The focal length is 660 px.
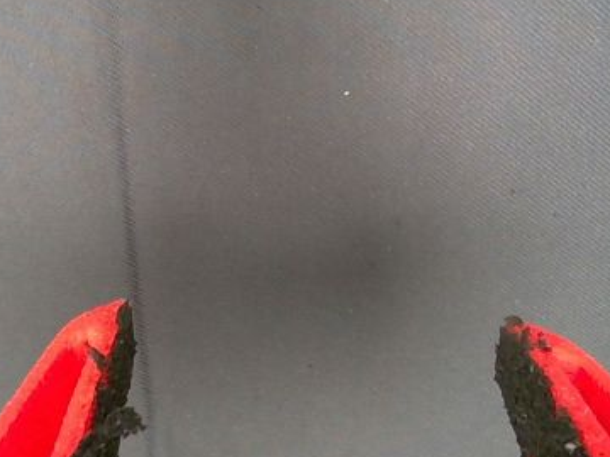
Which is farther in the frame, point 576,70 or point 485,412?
point 485,412

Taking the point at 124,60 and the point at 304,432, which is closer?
the point at 124,60

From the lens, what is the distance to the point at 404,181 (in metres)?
0.19

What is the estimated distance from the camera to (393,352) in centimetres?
21.6

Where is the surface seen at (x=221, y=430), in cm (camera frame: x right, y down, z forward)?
(-2.8, 6.6, 22.0)

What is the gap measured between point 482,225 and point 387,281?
33 mm

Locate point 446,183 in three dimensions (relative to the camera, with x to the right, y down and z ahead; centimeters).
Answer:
(4.0, -1.3, 19.3)

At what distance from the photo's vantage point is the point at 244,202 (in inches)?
7.36

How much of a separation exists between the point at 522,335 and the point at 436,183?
0.340 feet

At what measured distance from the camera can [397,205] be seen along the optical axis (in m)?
0.19

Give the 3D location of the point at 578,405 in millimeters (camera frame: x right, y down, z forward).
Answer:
(31, 20, 80)

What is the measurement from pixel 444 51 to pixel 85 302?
12.4cm

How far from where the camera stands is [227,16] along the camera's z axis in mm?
164

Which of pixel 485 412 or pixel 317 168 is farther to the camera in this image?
pixel 485 412

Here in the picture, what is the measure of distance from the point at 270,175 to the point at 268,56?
0.03 meters

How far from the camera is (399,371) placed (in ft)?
0.72

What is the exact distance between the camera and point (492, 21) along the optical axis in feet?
0.57

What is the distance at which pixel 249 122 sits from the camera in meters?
0.18

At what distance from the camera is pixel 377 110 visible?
18.1 cm

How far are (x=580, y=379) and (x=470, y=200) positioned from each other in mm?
116

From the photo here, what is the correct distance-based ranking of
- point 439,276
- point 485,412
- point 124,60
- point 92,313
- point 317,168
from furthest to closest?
1. point 485,412
2. point 439,276
3. point 317,168
4. point 124,60
5. point 92,313

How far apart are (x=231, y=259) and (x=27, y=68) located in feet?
0.25

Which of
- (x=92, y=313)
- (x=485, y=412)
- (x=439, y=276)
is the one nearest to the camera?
(x=92, y=313)
